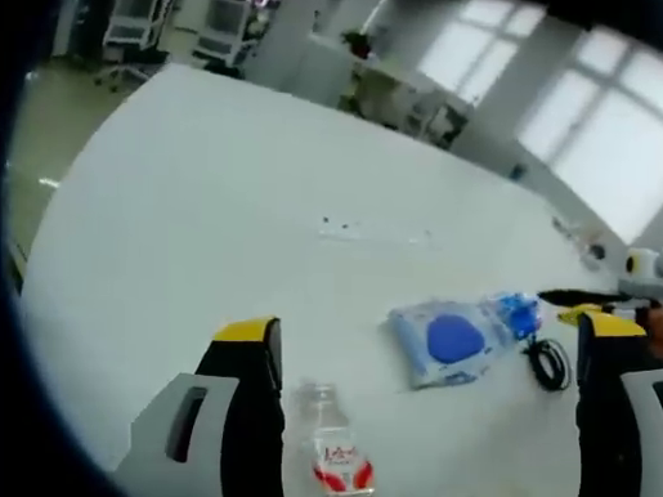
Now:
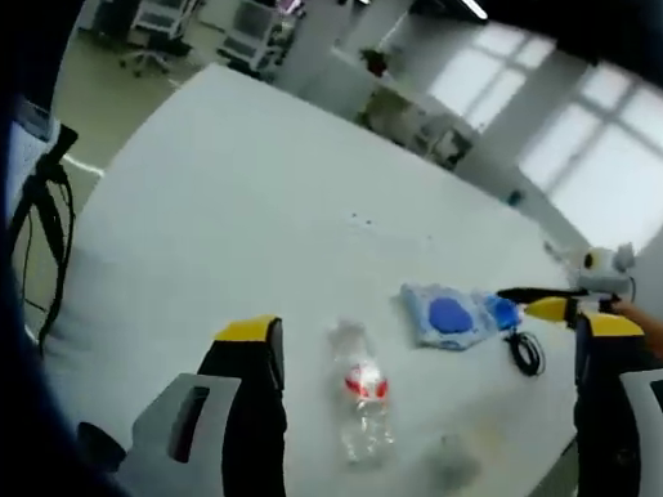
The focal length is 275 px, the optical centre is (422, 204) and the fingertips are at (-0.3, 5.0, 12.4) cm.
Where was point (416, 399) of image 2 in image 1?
[415, 459]
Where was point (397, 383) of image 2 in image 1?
[388, 439]
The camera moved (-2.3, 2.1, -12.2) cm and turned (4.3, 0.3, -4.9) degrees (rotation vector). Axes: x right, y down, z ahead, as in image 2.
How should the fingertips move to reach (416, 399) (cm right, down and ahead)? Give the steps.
Match in image 1: (415, 459)
Lens distortion: too large to triangulate
Depth by eye ≈ 29.4 cm
Right of the camera ≈ -0.8 cm
Down from the camera ≈ 25.7 cm
From the fingertips = (right, down, depth) - fingertips = (-0.8, 25.7, 29.4) - (-0.3, 5.0, 12.4) = (-0.5, 20.7, 17.0) cm
Between the fingers? no
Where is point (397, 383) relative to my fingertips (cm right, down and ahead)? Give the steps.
Match in image 1: (388, 439)
Lens distortion: too large to triangulate
Depth by eye ≈ 30.1 cm
Right of the camera ≈ -3.3 cm
Down from the camera ≈ 23.2 cm
From the fingertips = (right, down, depth) - fingertips = (-3.3, 23.2, 30.1) - (-0.3, 5.0, 12.4) = (-3.0, 18.2, 17.7) cm
Between the fingers? no
